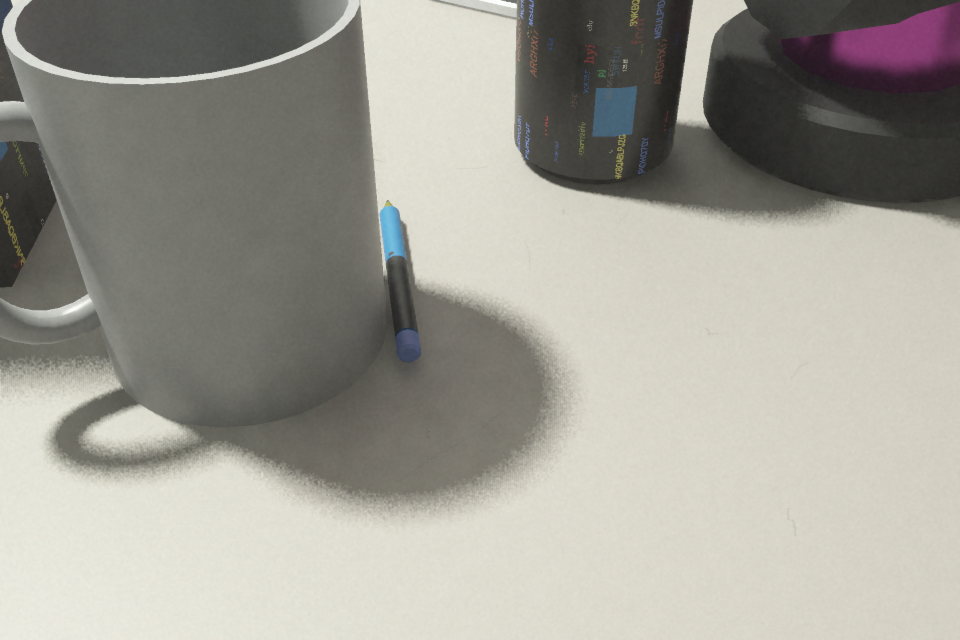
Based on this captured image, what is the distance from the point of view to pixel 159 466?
0.924 feet

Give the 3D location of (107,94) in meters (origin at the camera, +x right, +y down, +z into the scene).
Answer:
(-0.086, -0.052, 0.224)

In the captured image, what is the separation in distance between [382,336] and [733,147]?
18.3cm

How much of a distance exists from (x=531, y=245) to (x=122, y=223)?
6.31 inches

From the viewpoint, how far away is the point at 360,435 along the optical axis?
11.45 inches

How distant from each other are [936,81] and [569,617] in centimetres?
26.7

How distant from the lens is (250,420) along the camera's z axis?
29.3cm

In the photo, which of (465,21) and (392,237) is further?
(465,21)

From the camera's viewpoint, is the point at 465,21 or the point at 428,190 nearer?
the point at 428,190

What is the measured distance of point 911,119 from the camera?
366 mm

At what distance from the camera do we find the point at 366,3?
1.783 ft

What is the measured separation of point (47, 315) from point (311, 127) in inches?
4.09

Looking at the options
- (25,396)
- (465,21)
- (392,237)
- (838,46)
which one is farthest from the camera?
(465,21)

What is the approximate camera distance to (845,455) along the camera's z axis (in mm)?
284

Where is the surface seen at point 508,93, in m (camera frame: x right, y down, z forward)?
(0.013, -0.107, 0.460)

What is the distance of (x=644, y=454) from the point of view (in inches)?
11.20

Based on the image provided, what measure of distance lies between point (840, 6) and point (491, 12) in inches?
9.09

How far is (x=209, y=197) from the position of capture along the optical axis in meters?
0.243

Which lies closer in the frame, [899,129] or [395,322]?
[395,322]

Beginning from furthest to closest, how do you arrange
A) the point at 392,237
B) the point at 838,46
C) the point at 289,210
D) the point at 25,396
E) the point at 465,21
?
the point at 465,21 > the point at 838,46 > the point at 392,237 > the point at 25,396 > the point at 289,210

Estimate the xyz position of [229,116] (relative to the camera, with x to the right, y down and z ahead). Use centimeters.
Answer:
(-5.9, -4.8, 23.1)

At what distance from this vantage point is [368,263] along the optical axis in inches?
11.57
